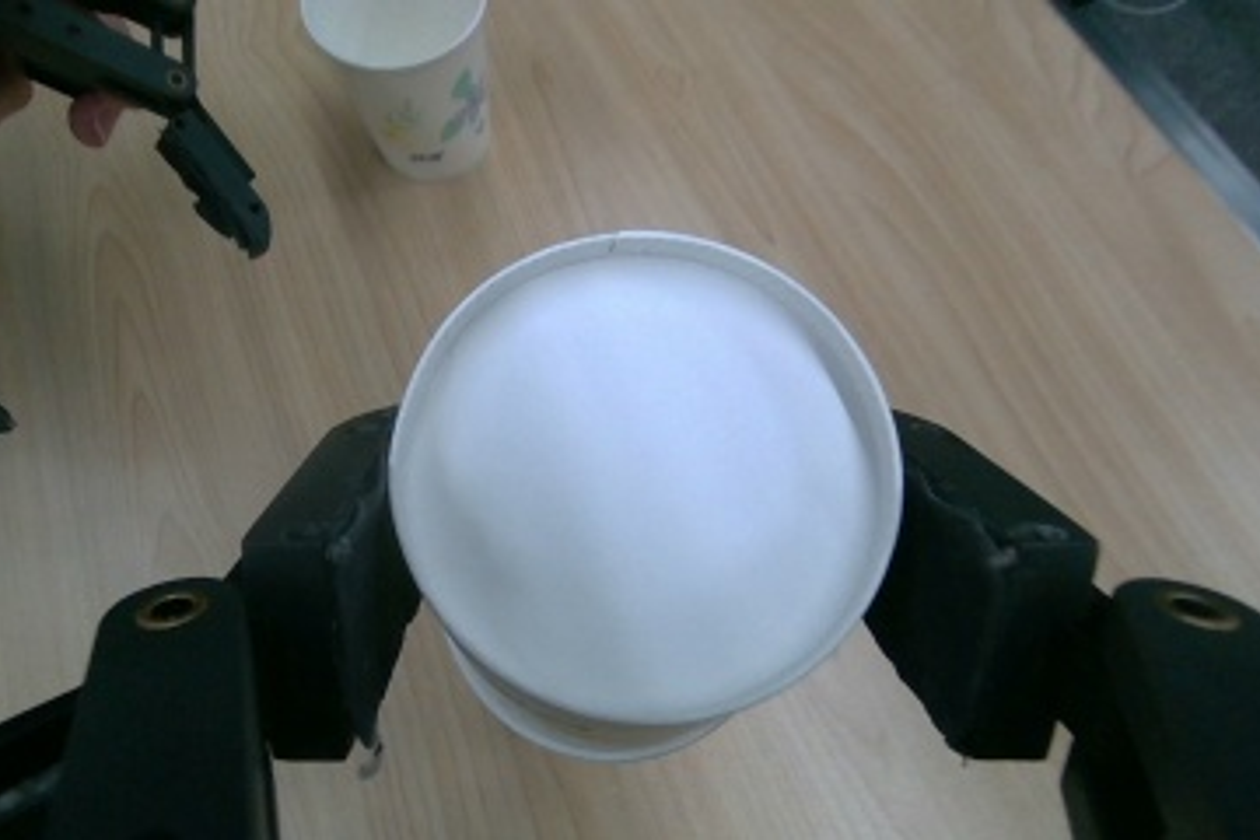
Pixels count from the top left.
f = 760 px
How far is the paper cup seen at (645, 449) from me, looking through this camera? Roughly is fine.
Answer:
About 79 millimeters
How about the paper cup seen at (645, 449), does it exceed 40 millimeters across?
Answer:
Yes
